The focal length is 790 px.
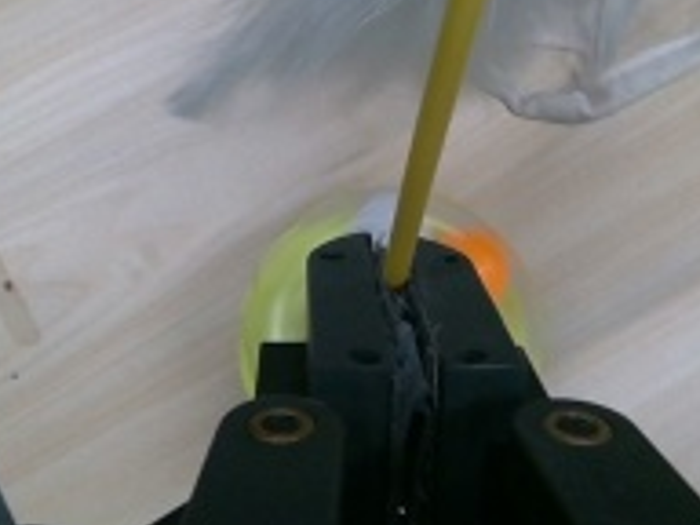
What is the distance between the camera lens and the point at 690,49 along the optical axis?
0.562 ft

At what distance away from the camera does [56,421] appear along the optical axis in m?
0.272

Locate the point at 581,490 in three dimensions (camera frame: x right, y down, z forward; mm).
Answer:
(19, 19, 65)

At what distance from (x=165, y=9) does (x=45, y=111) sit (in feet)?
0.191

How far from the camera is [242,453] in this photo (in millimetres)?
70

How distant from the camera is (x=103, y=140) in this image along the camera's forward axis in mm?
285

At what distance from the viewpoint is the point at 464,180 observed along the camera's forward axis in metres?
0.285

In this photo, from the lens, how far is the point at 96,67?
0.288 metres

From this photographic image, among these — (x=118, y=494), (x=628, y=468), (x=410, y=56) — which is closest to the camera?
(x=628, y=468)

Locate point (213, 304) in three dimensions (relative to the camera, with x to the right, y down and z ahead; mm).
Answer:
(-49, 15, 278)

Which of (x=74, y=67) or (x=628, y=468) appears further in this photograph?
(x=74, y=67)

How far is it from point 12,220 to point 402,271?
20.6 cm

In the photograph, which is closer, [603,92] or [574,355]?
[603,92]

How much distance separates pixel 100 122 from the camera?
11.24 inches

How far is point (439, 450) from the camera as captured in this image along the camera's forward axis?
0.086 metres

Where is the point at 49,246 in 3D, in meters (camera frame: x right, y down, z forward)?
(-0.108, -0.006, 0.280)

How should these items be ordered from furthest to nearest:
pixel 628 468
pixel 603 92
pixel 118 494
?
1. pixel 118 494
2. pixel 603 92
3. pixel 628 468

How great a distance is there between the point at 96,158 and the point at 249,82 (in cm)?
6.2

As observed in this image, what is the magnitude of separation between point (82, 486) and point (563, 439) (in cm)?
23.4

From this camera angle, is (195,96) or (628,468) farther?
(195,96)

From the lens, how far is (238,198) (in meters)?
0.283

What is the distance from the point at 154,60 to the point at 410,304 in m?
0.208

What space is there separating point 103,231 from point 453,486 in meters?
0.222
